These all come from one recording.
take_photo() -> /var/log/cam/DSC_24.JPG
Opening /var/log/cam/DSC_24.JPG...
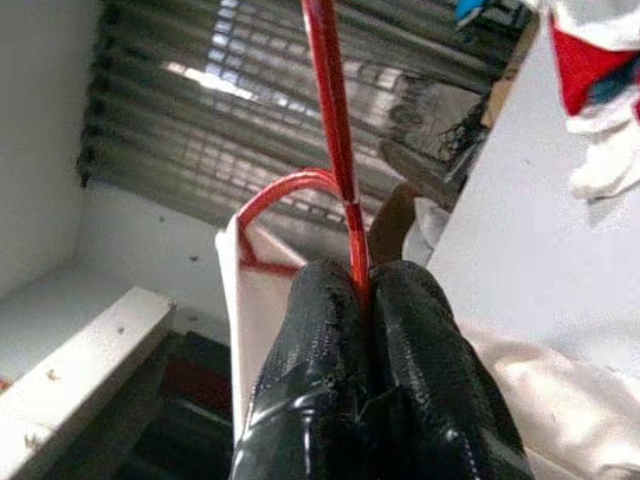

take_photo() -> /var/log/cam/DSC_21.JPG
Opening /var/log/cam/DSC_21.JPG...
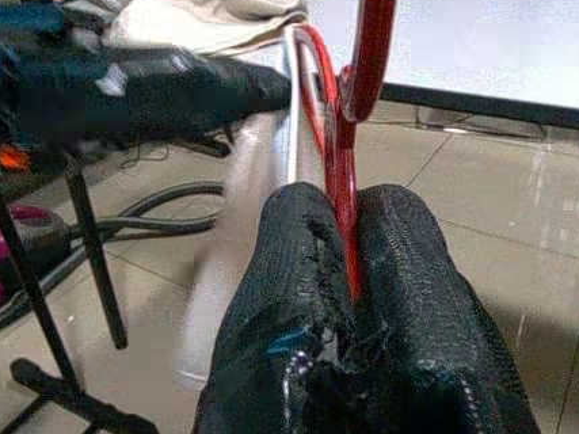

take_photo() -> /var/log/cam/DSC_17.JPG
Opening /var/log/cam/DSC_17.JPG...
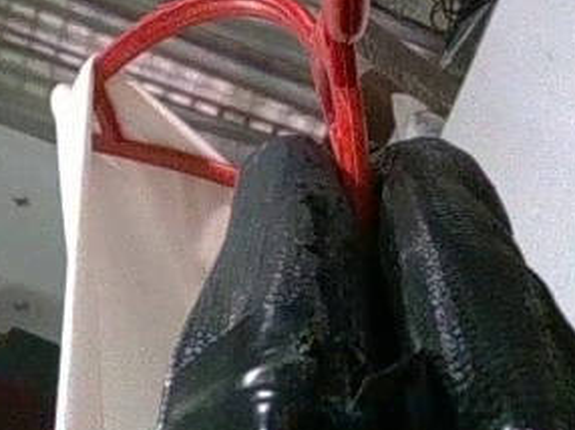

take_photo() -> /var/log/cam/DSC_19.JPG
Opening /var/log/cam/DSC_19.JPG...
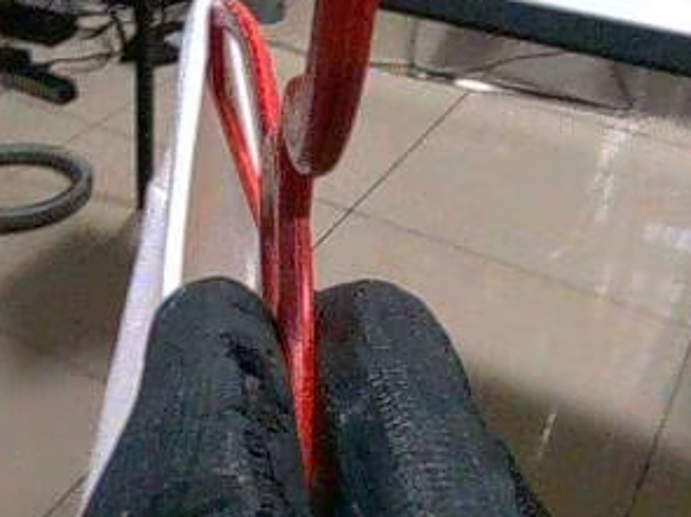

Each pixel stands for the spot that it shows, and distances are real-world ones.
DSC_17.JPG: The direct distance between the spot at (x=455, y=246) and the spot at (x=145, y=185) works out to 11.8 cm.
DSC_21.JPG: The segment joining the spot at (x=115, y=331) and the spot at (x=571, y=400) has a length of 90.4 cm.
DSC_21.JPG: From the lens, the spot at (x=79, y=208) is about 99.6 cm away.
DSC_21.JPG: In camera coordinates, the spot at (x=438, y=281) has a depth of 6.9 cm.
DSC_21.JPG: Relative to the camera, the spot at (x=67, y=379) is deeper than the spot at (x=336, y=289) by 99.1 cm.
